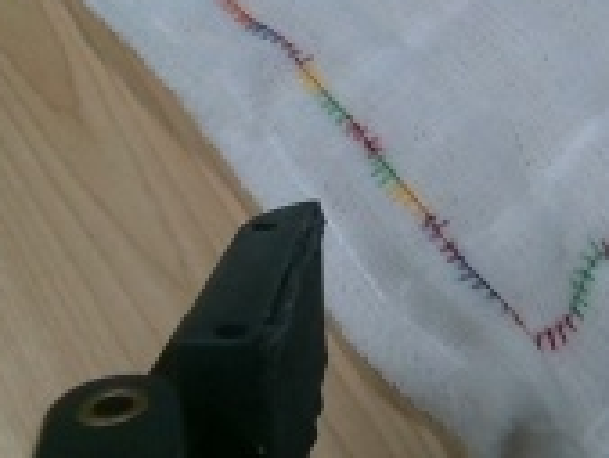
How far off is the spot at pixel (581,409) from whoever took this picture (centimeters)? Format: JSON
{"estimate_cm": 13.8}

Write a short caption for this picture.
Black gripper above embroidered fabric

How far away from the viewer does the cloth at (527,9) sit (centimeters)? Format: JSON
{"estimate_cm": 18.3}

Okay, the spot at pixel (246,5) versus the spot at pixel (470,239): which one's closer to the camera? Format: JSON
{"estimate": "spot at pixel (470,239)"}

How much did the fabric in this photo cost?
I can't tell the price of the fabric from a photo.

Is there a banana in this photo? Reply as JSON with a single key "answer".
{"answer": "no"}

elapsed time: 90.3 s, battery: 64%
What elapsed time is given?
90.3 s

